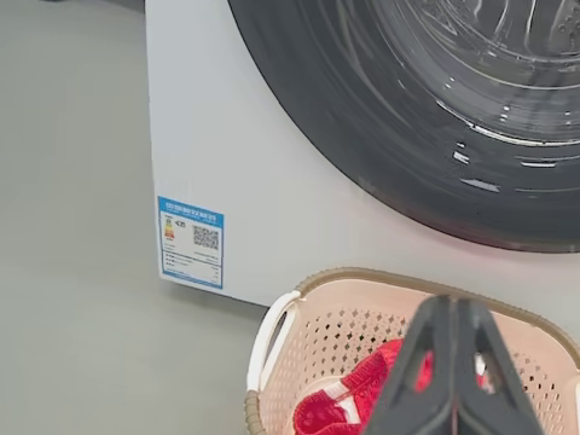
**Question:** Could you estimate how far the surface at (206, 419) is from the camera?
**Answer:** 22.9 inches.

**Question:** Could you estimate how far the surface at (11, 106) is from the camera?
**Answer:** 37.2 inches.

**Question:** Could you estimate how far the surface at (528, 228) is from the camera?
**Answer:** 18.1 inches.

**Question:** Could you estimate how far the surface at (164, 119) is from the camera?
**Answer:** 22.5 inches.

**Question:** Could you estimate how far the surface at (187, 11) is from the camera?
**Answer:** 20.0 inches.

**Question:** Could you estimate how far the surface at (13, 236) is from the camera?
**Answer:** 29.5 inches.

